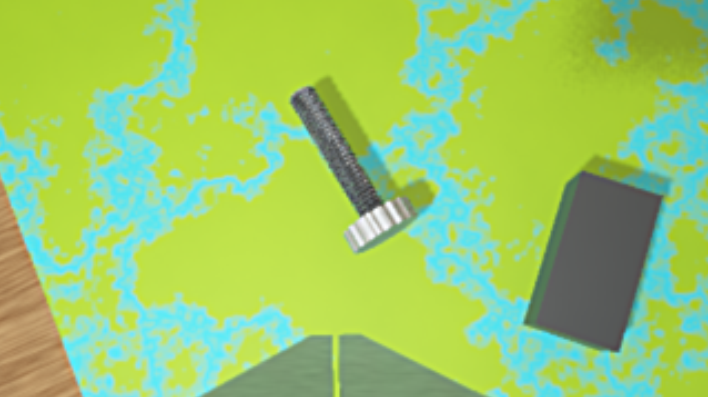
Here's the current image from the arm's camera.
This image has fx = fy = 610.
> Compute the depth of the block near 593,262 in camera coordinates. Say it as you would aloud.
Thirty-seven centimetres.
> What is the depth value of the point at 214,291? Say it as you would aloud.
Forty-one centimetres.
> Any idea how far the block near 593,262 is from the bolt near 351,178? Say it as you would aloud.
Sixteen centimetres.
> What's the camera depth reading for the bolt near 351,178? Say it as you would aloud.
Thirty-nine centimetres.
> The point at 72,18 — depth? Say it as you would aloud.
Forty-six centimetres.
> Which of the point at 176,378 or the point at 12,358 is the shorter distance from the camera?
The point at 176,378.
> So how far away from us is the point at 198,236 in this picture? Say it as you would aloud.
Forty-two centimetres.
